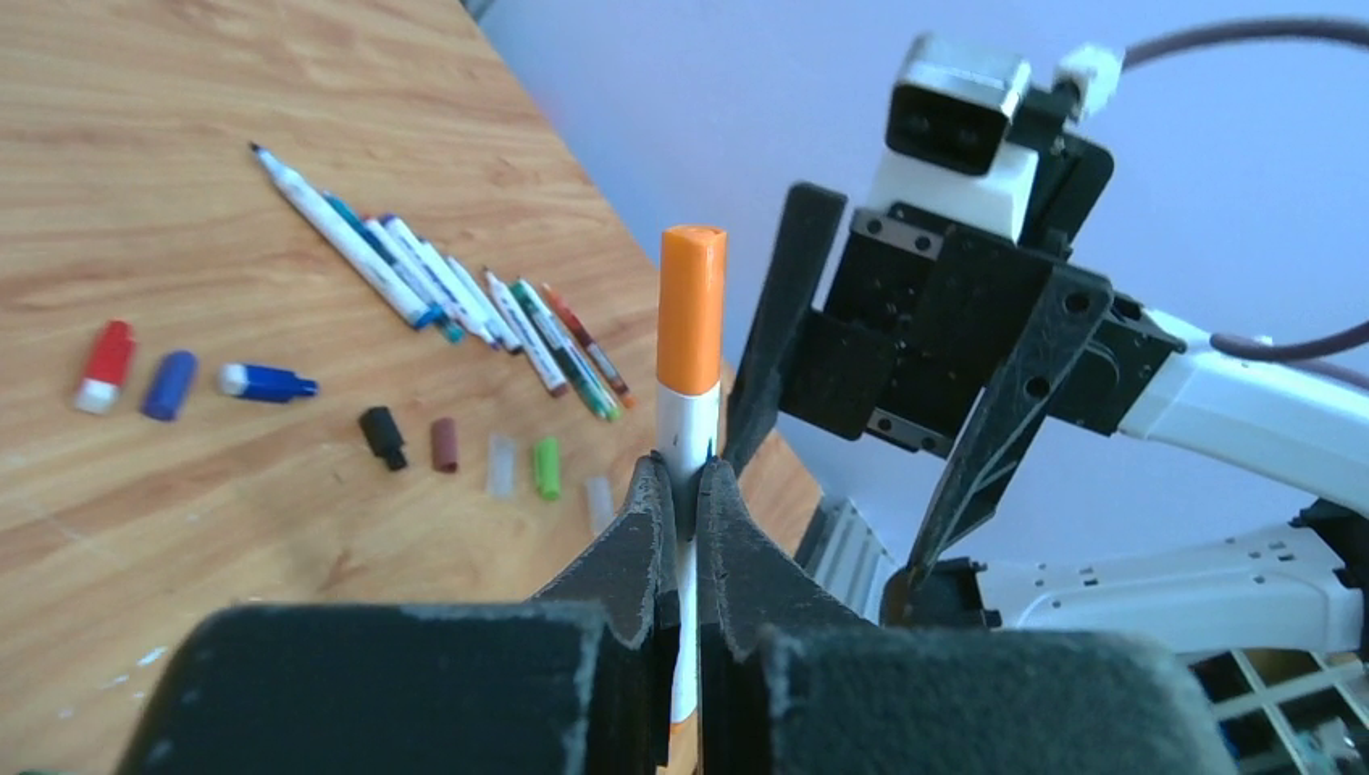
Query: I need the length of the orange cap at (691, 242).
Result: 0.030 m.
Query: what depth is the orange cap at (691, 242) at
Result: 0.118 m.
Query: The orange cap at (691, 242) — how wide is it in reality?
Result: 0.011 m.
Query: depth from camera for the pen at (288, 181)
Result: 0.396 m.
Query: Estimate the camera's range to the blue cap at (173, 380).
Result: 0.285 m.
